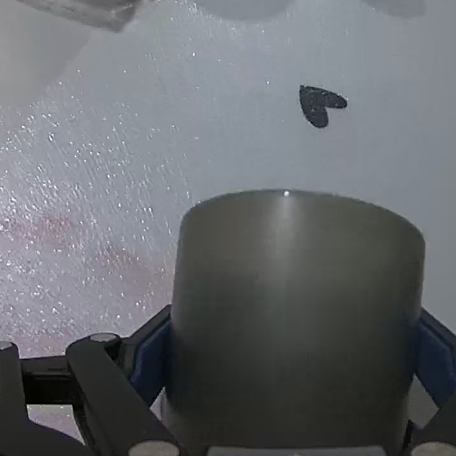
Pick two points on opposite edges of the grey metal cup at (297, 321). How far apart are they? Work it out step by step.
True size: about 6.3 cm
Endpoints: (171, 312), (418, 330)
Size in the image = sqrt((418 - 171)^2 + (330 - 312)^2) = 248 px
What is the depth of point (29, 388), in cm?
8.2
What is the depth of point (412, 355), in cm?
11.5
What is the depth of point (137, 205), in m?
0.17
